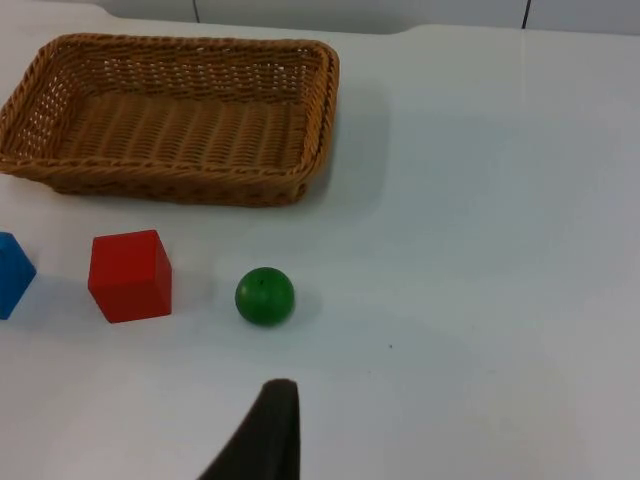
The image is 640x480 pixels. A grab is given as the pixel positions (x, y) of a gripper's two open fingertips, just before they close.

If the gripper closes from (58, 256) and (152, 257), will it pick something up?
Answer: No

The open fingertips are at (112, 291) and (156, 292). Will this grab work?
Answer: No

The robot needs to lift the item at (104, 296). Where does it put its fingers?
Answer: [[83, 304], [174, 251]]

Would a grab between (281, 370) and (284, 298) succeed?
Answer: No

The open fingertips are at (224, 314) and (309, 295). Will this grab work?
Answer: Yes

